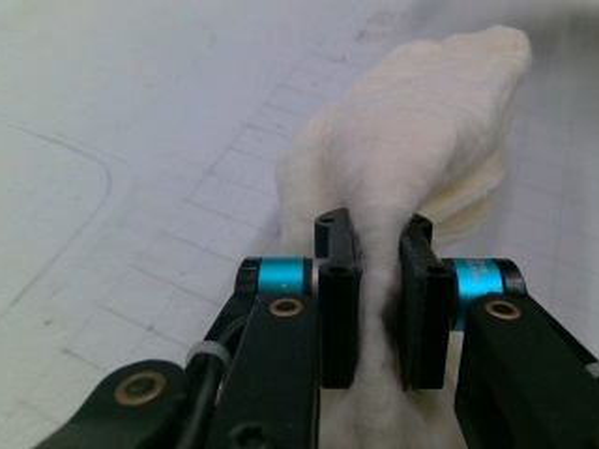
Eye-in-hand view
The cream cloth at column 420, row 141 is at a depth of 4.8 in.
The spot at column 171, row 350 appears at a camera distance of 6.1 in.
The depth at the spot at column 468, row 375 is 2.8 in.
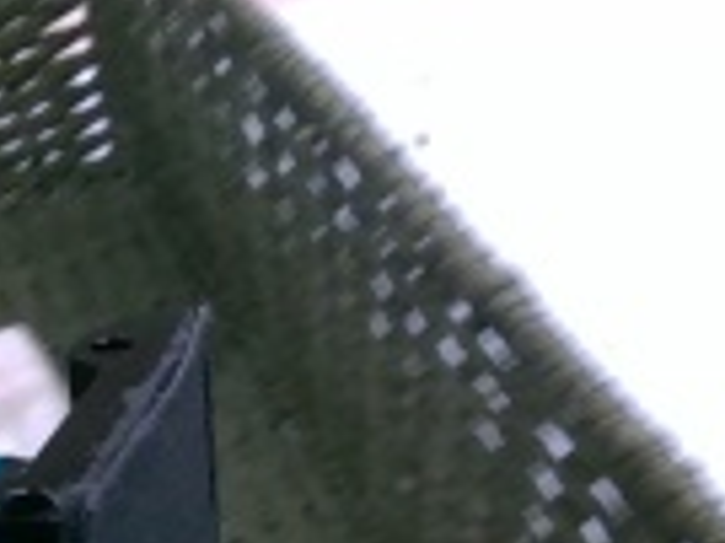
The olive-green woven rectangular basket at column 453, row 502 is at a depth of 8.4 in.
The spot at column 83, row 293 appears at a camera distance of 12.7 in.
The depth at the spot at column 593, row 163 is 14.8 in.
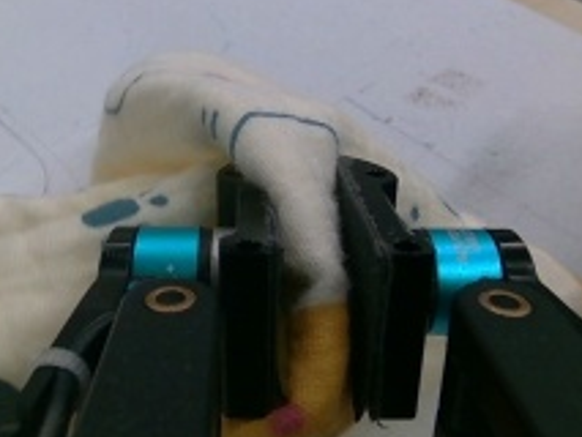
The spot at column 485, row 405 is at a depth of 2.5 in.
The spot at column 173, row 12 appears at a camera distance of 12.4 in.
The depth at the spot at column 321, row 55 is 12.5 in.
